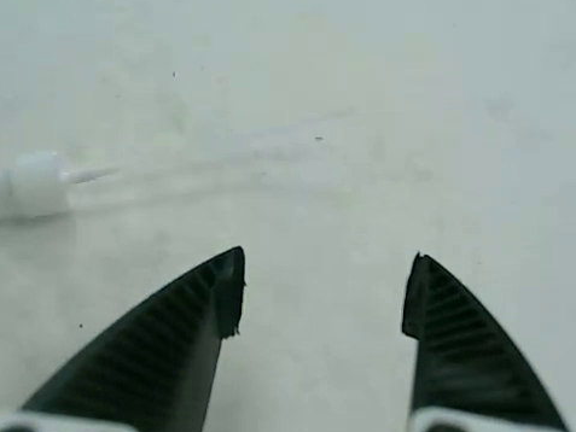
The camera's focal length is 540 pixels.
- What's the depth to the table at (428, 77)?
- Maybe 274 mm.
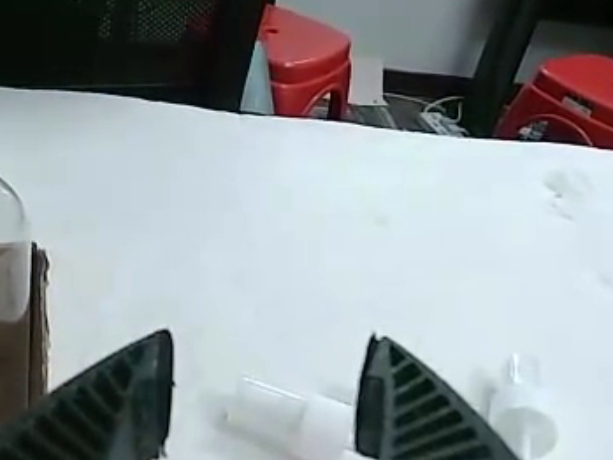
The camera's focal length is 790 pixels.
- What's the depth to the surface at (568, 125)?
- Maybe 1651 mm.
